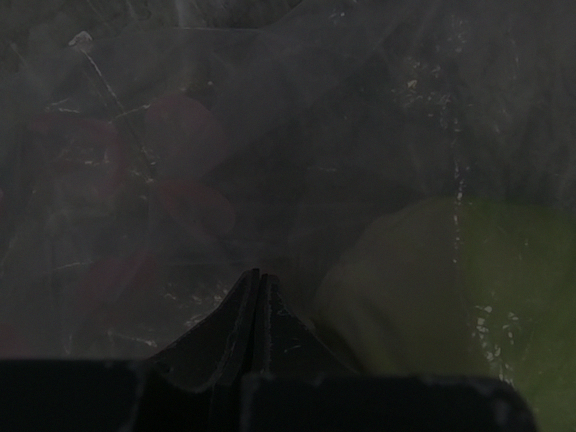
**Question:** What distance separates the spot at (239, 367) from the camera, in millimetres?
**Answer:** 76 millimetres

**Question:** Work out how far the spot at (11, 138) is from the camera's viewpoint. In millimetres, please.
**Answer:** 149 millimetres

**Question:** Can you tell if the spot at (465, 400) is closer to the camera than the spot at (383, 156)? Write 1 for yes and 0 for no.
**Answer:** 1

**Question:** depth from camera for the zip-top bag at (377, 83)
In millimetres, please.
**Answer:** 155 millimetres

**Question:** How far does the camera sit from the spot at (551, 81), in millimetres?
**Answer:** 160 millimetres

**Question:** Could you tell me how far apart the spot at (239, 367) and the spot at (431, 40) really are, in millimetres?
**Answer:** 125 millimetres

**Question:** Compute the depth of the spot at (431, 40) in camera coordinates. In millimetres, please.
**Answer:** 153 millimetres

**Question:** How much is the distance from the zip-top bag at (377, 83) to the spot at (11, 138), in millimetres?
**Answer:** 120 millimetres

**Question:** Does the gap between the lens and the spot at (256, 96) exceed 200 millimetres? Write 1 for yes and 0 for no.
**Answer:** 0

